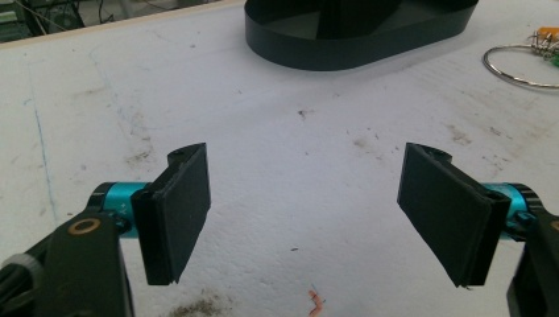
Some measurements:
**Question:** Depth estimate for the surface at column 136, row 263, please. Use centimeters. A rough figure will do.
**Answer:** ~13 centimeters

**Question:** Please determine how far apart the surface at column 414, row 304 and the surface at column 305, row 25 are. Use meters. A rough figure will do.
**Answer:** ~0.31 meters

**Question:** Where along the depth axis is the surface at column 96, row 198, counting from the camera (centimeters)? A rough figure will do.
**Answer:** ~8 centimeters

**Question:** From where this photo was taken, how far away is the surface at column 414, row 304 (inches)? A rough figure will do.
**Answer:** ~5 inches

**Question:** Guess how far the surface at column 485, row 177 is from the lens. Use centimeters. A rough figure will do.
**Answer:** ~18 centimeters

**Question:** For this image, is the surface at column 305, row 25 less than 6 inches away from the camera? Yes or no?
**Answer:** No

